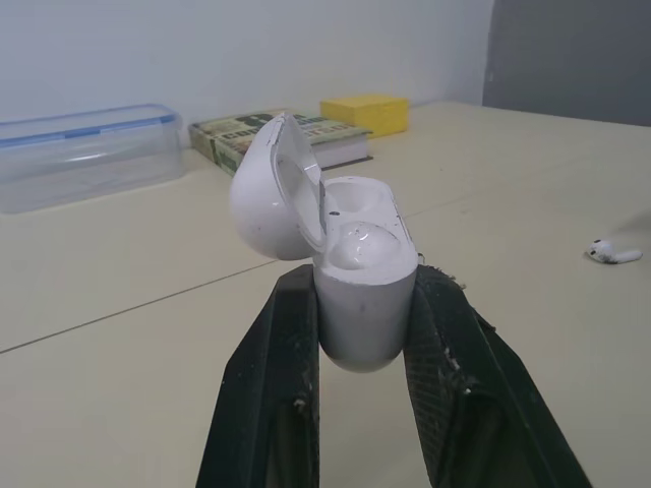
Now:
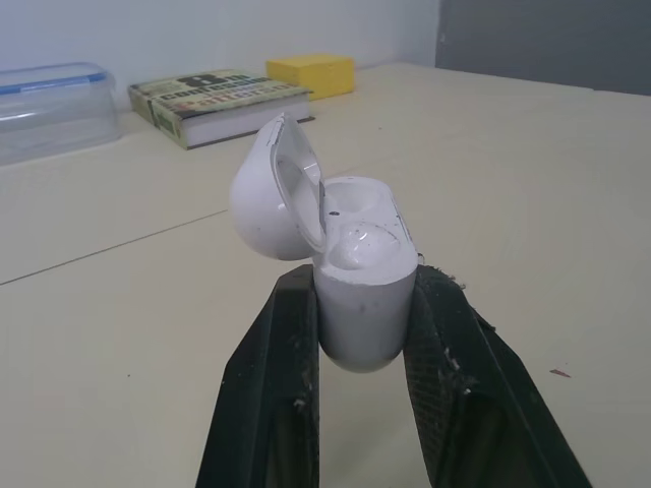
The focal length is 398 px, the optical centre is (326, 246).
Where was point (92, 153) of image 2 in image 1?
[158, 189]
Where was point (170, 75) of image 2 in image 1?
[229, 115]
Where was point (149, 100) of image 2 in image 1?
[211, 139]
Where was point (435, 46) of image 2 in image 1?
[484, 85]
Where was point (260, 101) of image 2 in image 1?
[320, 140]
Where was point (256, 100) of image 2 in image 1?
[316, 139]
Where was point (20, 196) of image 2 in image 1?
[95, 231]
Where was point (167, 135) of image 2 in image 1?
[228, 173]
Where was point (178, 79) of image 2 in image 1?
[236, 118]
